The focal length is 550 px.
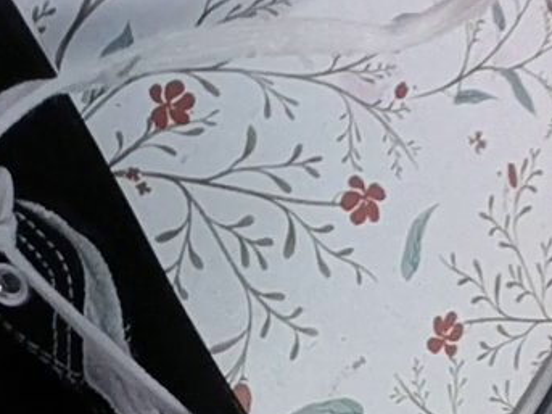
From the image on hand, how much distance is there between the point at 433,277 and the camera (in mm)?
200

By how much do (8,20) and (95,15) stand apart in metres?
0.040

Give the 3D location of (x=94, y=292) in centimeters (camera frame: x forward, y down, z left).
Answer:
(11.0, 1.8, 3.8)

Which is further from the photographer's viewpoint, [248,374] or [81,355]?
[248,374]

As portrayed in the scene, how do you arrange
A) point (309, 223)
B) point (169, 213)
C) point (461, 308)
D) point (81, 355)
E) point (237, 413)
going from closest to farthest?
point (81, 355) → point (237, 413) → point (169, 213) → point (309, 223) → point (461, 308)

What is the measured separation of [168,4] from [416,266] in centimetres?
12.6

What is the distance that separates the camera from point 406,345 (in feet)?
0.626

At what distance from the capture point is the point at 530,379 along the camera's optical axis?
8.79 inches

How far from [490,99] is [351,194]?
0.093m

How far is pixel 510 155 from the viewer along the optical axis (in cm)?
23.2

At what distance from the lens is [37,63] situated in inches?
4.68

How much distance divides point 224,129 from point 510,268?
140 millimetres

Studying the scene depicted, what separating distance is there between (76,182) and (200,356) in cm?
5.0

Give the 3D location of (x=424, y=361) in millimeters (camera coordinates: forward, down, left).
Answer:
(194, 57, -55)

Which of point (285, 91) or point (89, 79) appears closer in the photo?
point (89, 79)

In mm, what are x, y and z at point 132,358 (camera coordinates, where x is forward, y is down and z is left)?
(119, 35, 32)

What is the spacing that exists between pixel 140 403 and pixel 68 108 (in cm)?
6.9

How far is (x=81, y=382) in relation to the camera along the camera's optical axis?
0.105 meters

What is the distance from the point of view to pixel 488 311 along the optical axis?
21.3 cm

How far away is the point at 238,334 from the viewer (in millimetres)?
162

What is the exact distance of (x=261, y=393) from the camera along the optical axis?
163mm

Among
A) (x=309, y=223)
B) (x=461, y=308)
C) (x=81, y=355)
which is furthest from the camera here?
(x=461, y=308)
